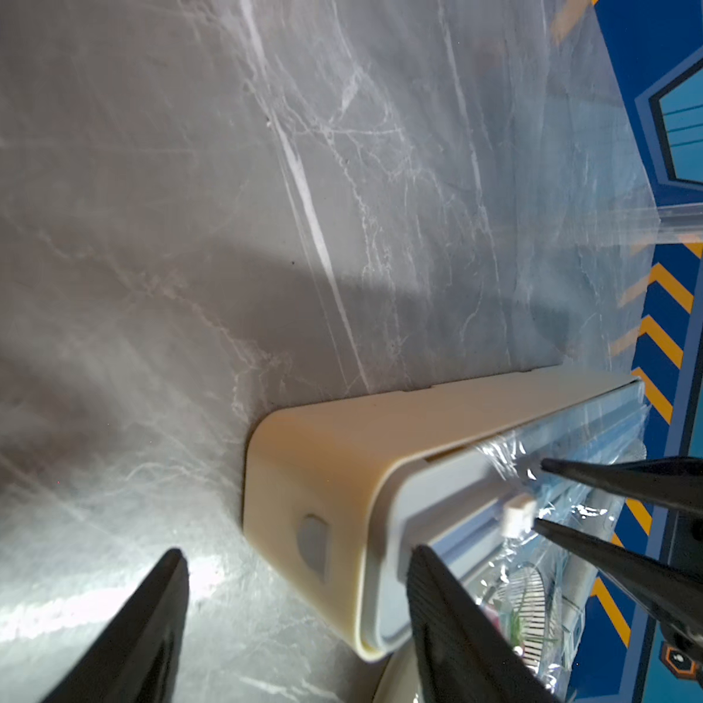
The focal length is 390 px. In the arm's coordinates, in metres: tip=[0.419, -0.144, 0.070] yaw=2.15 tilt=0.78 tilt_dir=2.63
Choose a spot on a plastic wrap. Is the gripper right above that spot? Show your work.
Plastic wrap: at (531, 589)
Going straight down, the gripper lands at: (202, 488)
Offset right in the picture: about 0.216 m
Offset up in the picture: about -0.126 m
Picture right, in the arm's axes = (cos(yaw), sin(yaw)) = (cos(2.15), sin(2.15)) = (-0.547, 0.837)
Picture up, in the arm's axes = (-sin(yaw), cos(yaw)) = (-0.837, -0.547)
Move = offset right * picture right + offset up * picture up = 0.216 * (-0.547, 0.837) + (-0.126) * (-0.837, -0.547) = (-0.013, 0.250) m
New position = tip + move = (0.419, -0.144) + (-0.013, 0.250) = (0.406, 0.106) m
Distance to move = sqrt((-0.013)^2 + 0.250^2) = 0.250 m
Lined up (within 0.02 m)? 0.250 >= 0.02, so no
